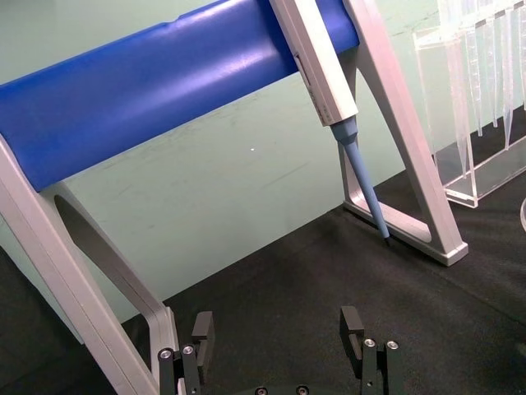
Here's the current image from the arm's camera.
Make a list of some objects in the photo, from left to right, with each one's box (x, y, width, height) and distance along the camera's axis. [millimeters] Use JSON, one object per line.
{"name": "white pipette", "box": [270, 0, 120, 244], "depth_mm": 220}
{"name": "clear acrylic rack", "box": [413, 0, 113, 207], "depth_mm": 344}
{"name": "clear plastic pipette", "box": [438, 0, 31, 178], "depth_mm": 300}
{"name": "clear plastic pipette", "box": [461, 0, 22, 137], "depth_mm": 349}
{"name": "clear plastic pipette", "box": [478, 0, 22, 128], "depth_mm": 381}
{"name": "clear plastic pipette", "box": [501, 2, 13, 148], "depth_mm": 351}

